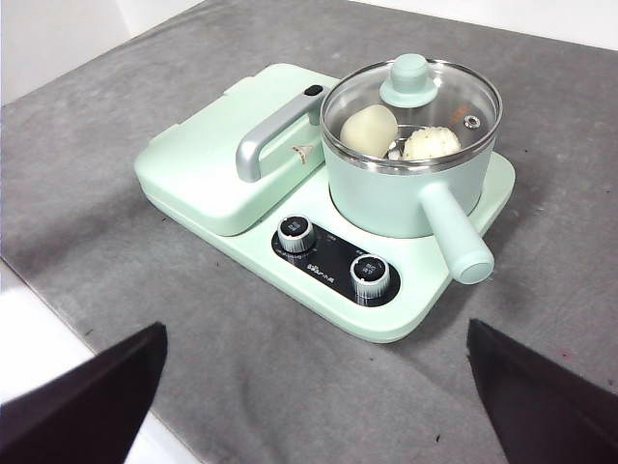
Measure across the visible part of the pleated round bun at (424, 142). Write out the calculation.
Physical span: about 4.6 cm
Opposite edges: (404, 144), (457, 140)
Span in pixels = sqrt((457 - 404)^2 + (144 - 140)^2) = 53 px
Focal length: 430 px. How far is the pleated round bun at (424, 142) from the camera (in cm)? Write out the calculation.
Depth = focal length * physical span / span in pixels = 430 * 4.6 / 53 = 37.3 cm
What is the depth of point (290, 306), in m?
0.43
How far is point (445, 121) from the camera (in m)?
0.41
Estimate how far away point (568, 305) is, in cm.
40.1
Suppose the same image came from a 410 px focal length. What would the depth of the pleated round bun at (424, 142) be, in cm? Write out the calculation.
Depth = focal length * physical span / span in pixels = 410 * 4.6 / 53 = 35.6 cm
